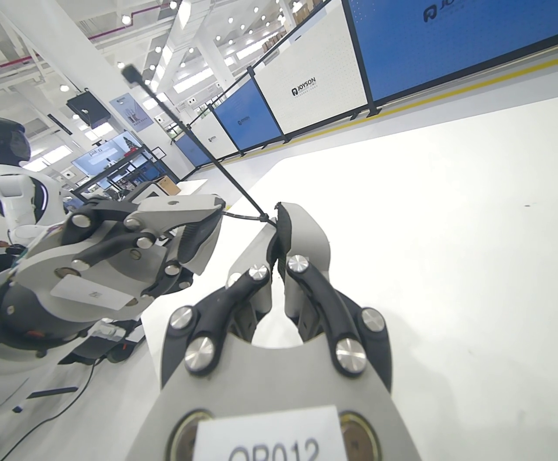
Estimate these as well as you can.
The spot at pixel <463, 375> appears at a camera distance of 0.14 meters.
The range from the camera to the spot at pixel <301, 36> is 2.02 meters.
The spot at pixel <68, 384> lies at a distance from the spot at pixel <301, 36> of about 3.71 meters.
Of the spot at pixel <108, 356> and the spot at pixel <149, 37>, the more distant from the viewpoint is the spot at pixel <149, 37>.
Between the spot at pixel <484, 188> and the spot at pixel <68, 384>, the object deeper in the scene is the spot at pixel <68, 384>.
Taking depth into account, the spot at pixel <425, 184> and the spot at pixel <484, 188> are 0.06 meters apart.
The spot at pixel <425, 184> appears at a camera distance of 0.28 meters.
